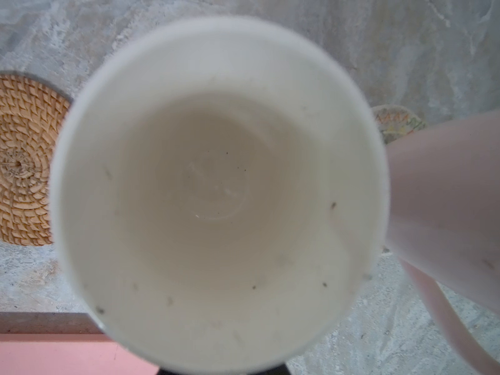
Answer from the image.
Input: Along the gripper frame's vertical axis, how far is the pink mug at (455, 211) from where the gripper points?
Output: 0.049 meters up
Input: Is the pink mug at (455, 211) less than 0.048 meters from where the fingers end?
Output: no
